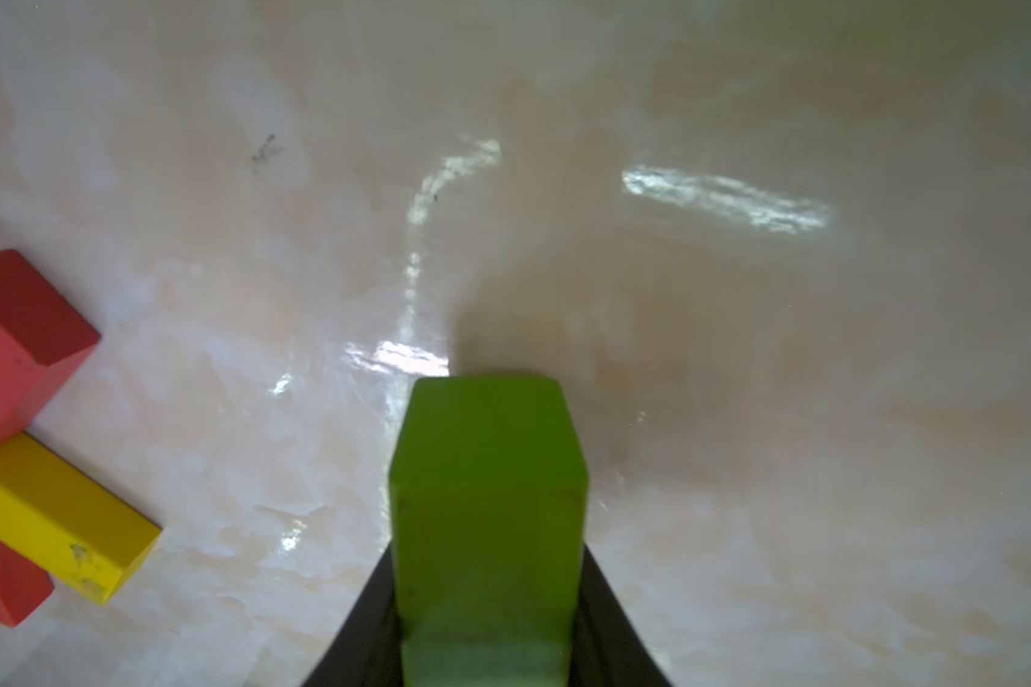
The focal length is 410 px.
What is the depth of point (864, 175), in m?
0.07
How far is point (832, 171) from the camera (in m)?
0.07
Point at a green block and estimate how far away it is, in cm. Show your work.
Location: (488, 471)
Opposite edges: (393, 533), (582, 533)
Span in pixels = 582 - 393 = 189 px
Physical span ~ 3.0 cm
Depth = focal length * physical span / span in pixels = 410 * 3.0 / 189 = 6.5 cm
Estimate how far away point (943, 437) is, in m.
0.09
